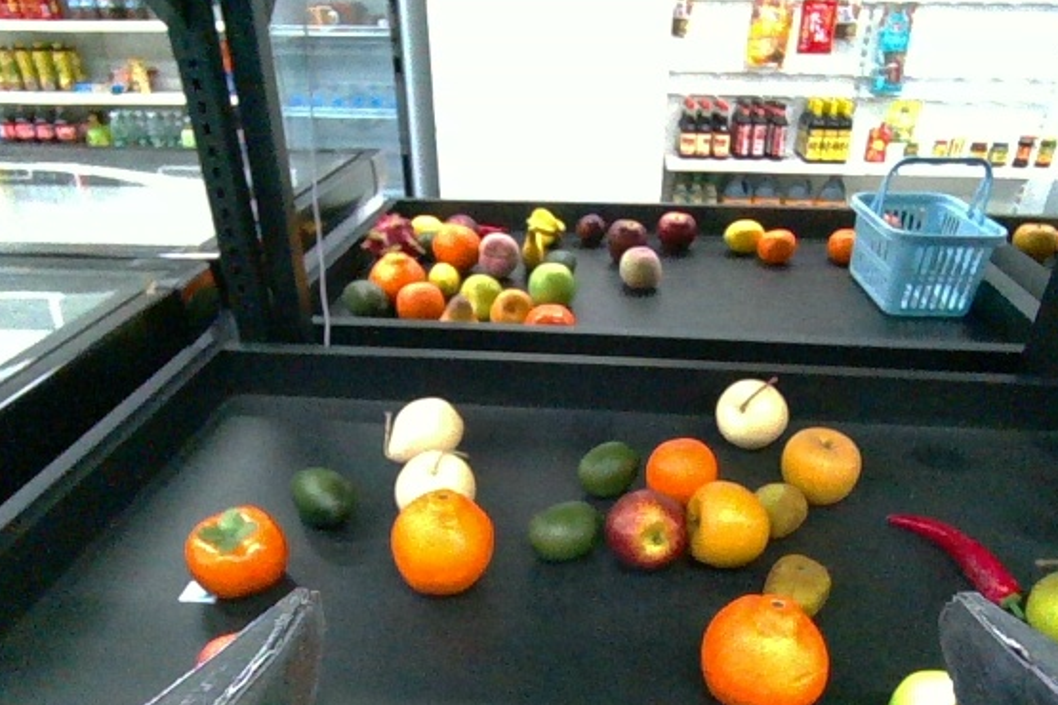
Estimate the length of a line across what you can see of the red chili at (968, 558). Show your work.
True size ≈ 14.1 cm
Edge pixels: (911, 515), (1020, 599)
Apparent size = √((1020 − 911)² + (599 − 515)²) = 138 px
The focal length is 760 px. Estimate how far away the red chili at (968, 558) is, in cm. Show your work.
Distance from the camera = focal length × true size / apparent size = 760 × 14.1 / 138 = 77.7 cm
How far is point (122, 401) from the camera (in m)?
1.00
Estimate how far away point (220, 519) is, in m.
0.72
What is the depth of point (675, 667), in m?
0.67
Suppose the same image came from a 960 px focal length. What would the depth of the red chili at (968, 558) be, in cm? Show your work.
Distance from the camera = focal length × true size / apparent size = 960 × 14.1 / 138 = 98.1 cm
